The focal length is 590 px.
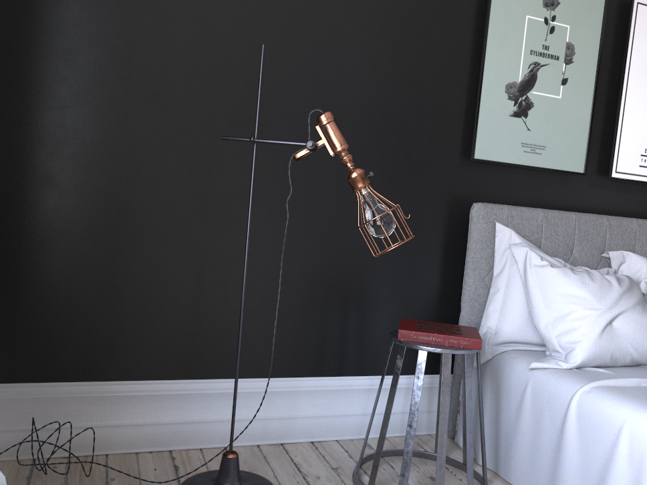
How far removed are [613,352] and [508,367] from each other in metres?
0.47

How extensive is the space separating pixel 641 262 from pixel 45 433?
125 inches

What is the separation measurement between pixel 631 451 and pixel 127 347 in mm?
2109

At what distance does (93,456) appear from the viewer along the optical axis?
7.99ft

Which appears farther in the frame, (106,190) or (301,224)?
(301,224)

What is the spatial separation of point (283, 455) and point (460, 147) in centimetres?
184

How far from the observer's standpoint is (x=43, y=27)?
2477mm

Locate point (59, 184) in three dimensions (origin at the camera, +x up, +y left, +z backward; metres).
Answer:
(0.25, 1.13, -2.55)

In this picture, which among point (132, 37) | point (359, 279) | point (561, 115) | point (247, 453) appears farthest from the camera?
point (561, 115)

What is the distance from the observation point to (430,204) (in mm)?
3175

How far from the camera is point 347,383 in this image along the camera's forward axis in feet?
10.1

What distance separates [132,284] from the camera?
2688mm

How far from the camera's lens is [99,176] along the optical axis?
260 centimetres

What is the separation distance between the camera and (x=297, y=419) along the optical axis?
2990 millimetres

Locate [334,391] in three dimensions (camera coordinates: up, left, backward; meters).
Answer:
(-0.77, -0.06, -3.06)

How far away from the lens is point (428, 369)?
10.7ft

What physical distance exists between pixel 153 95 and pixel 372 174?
111 cm

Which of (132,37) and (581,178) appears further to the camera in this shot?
(581,178)

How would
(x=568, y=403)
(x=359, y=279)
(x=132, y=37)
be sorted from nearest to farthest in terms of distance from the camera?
(x=568, y=403)
(x=132, y=37)
(x=359, y=279)

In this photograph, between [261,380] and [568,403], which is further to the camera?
[261,380]

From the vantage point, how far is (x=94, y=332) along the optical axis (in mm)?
2651

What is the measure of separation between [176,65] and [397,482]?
83.2 inches

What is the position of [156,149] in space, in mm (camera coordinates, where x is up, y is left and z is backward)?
(417, 746, -2671)
